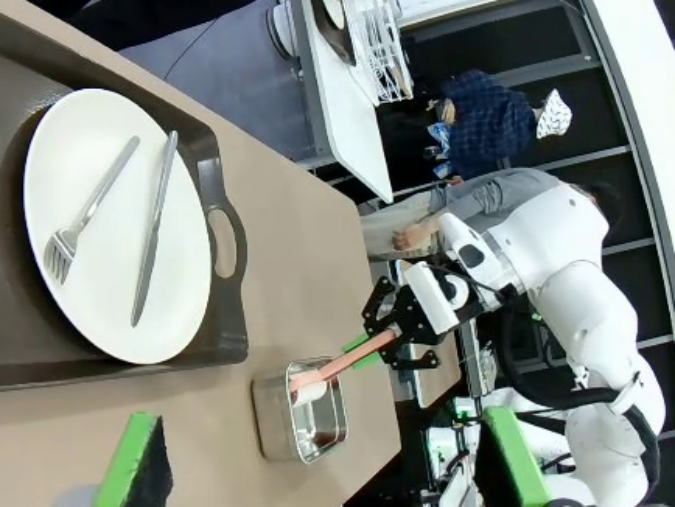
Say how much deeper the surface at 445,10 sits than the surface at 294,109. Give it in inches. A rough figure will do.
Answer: 65 inches
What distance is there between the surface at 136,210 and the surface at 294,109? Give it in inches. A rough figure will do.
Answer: 114 inches
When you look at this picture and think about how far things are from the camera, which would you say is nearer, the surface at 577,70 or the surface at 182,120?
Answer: The surface at 182,120
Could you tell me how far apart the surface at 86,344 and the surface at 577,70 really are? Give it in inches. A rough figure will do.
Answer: 199 inches
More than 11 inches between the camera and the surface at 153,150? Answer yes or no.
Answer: Yes
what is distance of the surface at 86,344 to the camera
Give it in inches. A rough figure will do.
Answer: 17 inches
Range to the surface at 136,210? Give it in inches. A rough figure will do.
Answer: 20 inches
